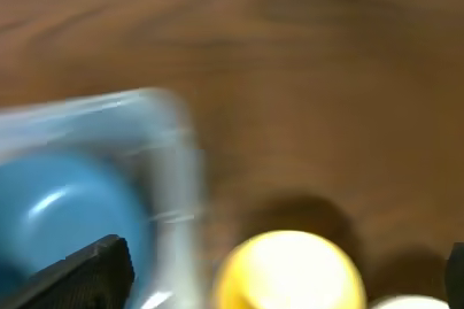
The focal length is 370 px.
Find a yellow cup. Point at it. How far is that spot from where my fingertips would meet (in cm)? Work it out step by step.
Where the fingertips would meet: pixel (281, 271), depth ≈ 9.5 cm
Yellow cup: pixel (290, 292), depth ≈ 35.3 cm
Ahead = object depth - fingertip depth = 35.3 - 9.5 = 25.8 cm
Right of the fingertips ≈ 0.7 cm
Down from the fingertips ≈ 11.5 cm
Total distance = sqrt(ahead^2 + right^2 + down^2) = sqrt(25.8^2 + 0.7^2 + 11.5^2) = 28.3 cm
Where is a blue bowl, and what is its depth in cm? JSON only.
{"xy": [54, 199], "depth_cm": 36.1}
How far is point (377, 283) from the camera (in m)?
0.352
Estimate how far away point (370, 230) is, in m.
0.359
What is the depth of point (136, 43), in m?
0.392
